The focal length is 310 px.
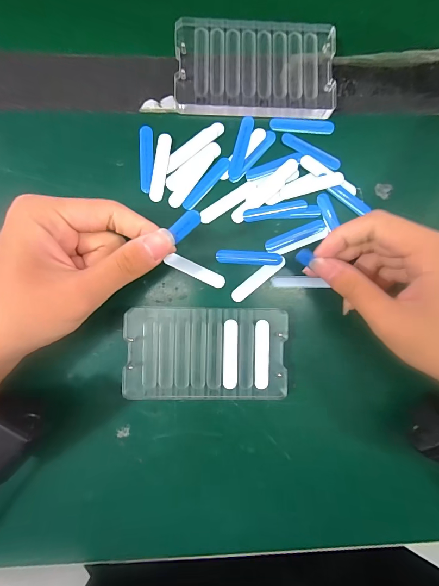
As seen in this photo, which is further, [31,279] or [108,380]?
[108,380]

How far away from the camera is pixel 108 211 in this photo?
186mm

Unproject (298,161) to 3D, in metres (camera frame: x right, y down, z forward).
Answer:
(0.062, -0.103, 0.245)

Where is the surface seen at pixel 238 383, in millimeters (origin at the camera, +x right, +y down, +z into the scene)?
(14, 67, 232)

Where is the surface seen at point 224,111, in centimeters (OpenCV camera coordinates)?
(0.4, -15.0, 25.7)

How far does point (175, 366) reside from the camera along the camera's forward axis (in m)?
0.231

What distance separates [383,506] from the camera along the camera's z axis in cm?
24.4

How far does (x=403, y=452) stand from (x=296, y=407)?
87 mm

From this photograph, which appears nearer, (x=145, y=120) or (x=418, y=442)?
(x=418, y=442)

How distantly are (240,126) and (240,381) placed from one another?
0.198m

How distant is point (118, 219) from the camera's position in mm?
189

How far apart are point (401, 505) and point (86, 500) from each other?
0.808ft

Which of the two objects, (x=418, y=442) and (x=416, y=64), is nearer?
(x=418, y=442)

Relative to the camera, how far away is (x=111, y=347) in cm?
23.8

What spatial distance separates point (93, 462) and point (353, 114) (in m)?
0.343

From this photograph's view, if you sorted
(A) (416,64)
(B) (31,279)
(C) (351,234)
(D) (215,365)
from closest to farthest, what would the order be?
(B) (31,279) → (C) (351,234) → (D) (215,365) → (A) (416,64)

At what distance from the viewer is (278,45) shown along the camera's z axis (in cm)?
23.9

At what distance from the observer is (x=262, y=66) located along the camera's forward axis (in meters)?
0.238

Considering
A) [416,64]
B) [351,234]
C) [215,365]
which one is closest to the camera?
[351,234]

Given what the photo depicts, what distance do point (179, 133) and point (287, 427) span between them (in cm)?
24.5

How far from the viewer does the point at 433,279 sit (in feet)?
0.571

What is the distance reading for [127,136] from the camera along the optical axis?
0.241 meters

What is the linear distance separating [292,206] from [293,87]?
0.089 metres
